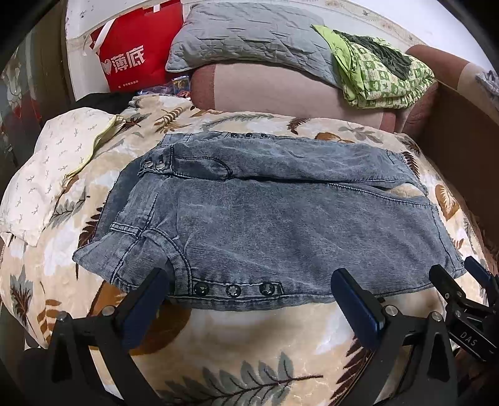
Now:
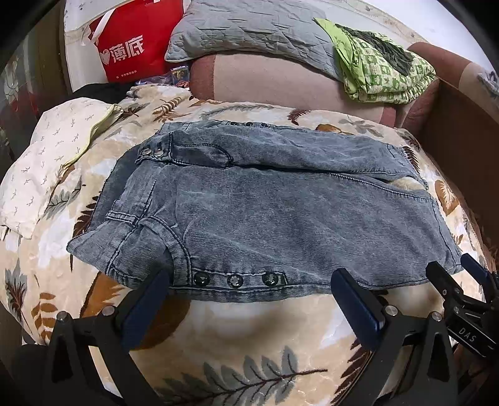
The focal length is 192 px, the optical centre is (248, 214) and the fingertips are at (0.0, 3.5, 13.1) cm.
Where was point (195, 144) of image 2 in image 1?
[195, 157]
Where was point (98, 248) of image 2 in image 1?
[103, 258]
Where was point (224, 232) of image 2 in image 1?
[223, 243]
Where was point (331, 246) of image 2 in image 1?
[327, 256]
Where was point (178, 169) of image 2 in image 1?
[179, 181]
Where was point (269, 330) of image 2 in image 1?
[266, 337]
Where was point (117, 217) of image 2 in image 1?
[120, 228]
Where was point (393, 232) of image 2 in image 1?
[390, 240]
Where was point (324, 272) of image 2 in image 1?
[319, 282]
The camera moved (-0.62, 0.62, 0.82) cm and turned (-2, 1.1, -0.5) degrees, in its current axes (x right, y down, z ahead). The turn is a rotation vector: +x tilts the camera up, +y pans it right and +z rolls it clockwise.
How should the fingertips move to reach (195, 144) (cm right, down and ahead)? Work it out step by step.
Match in image 1: (195, 157)
Lens distortion: small
Corrected for the turn = (195, 157) rotated by (2, -1.1, 0.5) degrees = (191, 149)
Disparity in y = 149 − 144 = 5 px, too small to triangulate
Estimated depth ≈ 25.6 cm
Right of the camera ≈ -7.6 cm
Down from the camera ≈ -10.1 cm
Offset = (right, down, depth) − fingertips = (-7.6, -10.1, 25.6) − (0.0, 3.5, 13.1) = (-7.6, -13.6, 12.5) cm
Would closing now pinch that exact spot? no
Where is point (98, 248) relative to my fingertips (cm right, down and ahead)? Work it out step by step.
Match in image 1: (103, 258)
Lens distortion: too large to triangulate
Estimated depth ≈ 15.8 cm
Right of the camera ≈ -16.2 cm
Down from the camera ≈ 3.6 cm
Offset = (right, down, depth) − fingertips = (-16.2, 3.6, 15.8) − (0.0, 3.5, 13.1) = (-16.2, 0.1, 2.7) cm
Would closing now pinch that exact spot? no
